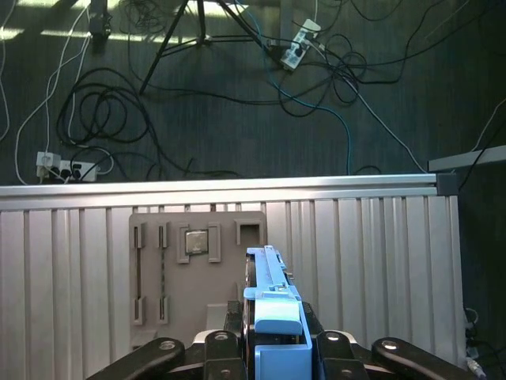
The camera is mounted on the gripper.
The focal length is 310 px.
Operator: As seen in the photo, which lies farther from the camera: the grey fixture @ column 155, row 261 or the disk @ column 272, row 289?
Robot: the grey fixture
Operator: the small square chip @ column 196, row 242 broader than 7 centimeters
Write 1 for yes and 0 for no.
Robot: 0
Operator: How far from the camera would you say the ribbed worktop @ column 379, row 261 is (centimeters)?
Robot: around 51.9 centimeters
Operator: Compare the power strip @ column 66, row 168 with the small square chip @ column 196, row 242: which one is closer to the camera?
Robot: the small square chip
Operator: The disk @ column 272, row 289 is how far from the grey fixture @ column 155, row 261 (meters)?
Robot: around 0.373 meters
